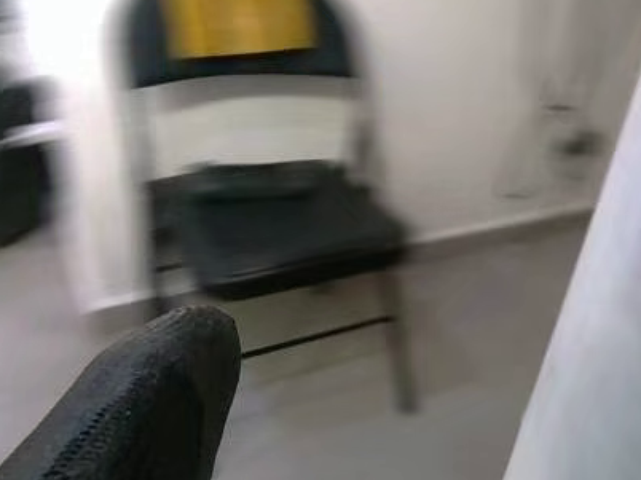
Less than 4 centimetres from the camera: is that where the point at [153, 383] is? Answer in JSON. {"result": false}
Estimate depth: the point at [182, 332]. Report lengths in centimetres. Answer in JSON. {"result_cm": 8.9}
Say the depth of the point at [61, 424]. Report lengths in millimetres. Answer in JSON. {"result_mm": 72}
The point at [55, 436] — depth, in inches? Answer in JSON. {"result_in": 2.8}
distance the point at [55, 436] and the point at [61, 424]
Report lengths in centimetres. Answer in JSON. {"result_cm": 0.2}
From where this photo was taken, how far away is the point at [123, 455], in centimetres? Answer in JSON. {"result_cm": 7.0}
